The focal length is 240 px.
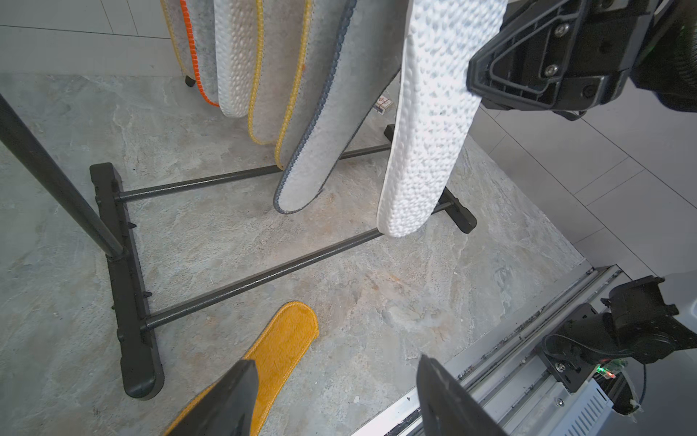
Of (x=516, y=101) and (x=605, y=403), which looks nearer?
(x=516, y=101)

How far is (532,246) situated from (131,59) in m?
0.95

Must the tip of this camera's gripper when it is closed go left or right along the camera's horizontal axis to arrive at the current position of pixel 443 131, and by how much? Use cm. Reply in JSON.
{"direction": "right", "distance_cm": 6.8}

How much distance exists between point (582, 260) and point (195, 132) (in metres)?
0.89

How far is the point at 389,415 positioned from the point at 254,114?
0.36m

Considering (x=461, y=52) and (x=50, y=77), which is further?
(x=50, y=77)

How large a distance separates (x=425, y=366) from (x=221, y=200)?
0.39 metres

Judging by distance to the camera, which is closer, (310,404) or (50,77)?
(310,404)

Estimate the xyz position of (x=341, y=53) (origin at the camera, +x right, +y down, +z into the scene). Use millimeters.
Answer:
(1, -99, 147)

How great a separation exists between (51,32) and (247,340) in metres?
0.63

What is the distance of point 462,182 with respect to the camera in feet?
2.01

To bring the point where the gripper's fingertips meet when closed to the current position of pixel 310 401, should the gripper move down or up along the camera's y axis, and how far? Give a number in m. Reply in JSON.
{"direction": "down", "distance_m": 0.141}

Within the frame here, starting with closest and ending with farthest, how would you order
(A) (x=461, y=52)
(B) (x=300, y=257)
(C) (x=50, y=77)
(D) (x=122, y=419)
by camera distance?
(A) (x=461, y=52) < (D) (x=122, y=419) < (B) (x=300, y=257) < (C) (x=50, y=77)

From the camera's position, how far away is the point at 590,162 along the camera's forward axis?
609 millimetres

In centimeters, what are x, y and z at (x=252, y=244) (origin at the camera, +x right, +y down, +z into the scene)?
(-13.1, 2.3, 36.7)

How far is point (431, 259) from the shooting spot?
44.8cm

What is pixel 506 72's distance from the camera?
0.17 meters

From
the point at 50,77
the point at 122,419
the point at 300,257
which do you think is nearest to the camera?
the point at 122,419

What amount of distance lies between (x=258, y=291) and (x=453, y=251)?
368mm

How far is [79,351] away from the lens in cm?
25.5

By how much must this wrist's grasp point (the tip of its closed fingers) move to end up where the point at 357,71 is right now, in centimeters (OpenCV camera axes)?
(1.2, -14.8, 6.5)

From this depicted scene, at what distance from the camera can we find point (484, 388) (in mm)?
353

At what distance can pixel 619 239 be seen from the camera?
59.4 cm

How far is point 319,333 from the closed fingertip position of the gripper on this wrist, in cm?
24.8

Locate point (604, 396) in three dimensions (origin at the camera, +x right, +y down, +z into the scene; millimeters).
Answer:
(434, 256, 394)

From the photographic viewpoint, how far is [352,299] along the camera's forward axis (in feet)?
1.20

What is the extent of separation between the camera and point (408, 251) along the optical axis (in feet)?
1.45
